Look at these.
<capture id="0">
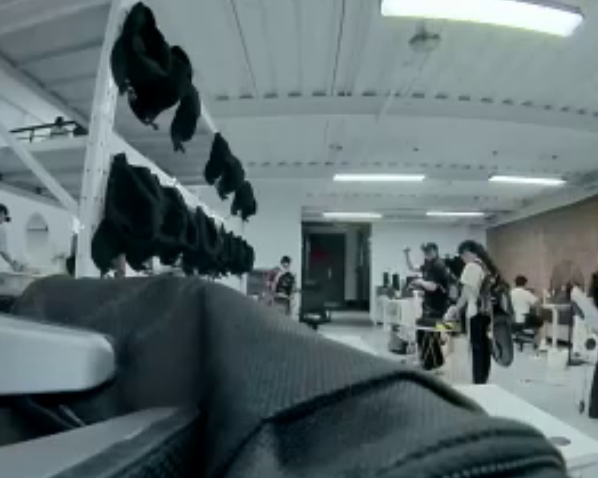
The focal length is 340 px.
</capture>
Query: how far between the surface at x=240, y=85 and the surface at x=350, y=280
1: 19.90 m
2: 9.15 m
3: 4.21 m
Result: 3
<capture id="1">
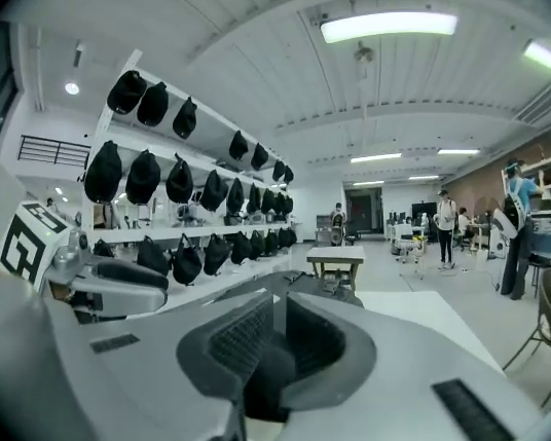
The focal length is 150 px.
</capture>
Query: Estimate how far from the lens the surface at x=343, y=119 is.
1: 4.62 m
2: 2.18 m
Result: 2
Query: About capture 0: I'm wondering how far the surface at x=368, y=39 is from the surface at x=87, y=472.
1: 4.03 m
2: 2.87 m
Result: 2
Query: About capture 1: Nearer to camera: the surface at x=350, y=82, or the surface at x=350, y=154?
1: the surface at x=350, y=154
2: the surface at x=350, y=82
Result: 2
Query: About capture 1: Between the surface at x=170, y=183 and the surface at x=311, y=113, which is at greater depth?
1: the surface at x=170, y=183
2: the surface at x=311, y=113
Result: 2
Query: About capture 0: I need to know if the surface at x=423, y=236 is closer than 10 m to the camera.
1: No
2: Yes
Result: 2
